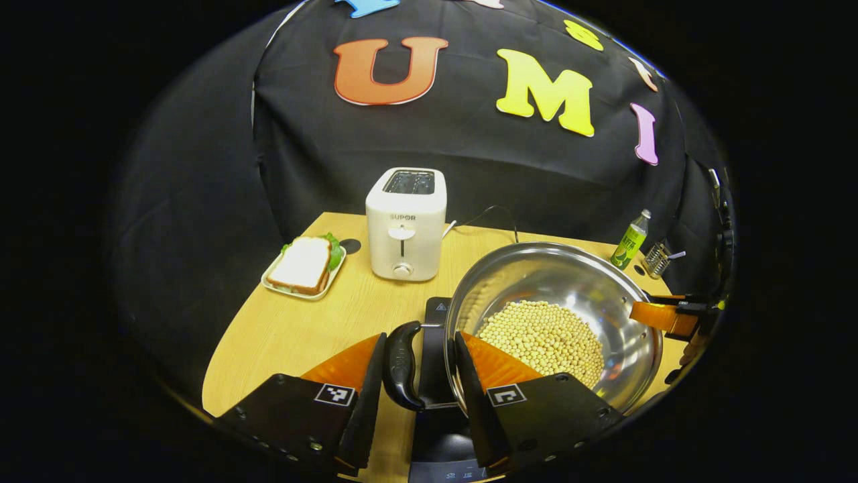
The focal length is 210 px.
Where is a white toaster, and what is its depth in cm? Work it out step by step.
Location: (406, 198)
Endpoints: (367, 222), (443, 225)
Apparent size = √((443 − 367)² + (225 − 222)²) = 76 px
Actual size ≈ 10.7 cm
Depth = focal length × actual size / apparent size = 210 × 10.7 / 76 = 29.6 cm
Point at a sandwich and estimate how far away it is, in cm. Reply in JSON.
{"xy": [311, 257], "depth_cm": 33.0}
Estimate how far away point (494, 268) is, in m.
0.22
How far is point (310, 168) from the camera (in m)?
0.51
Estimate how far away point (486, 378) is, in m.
0.08
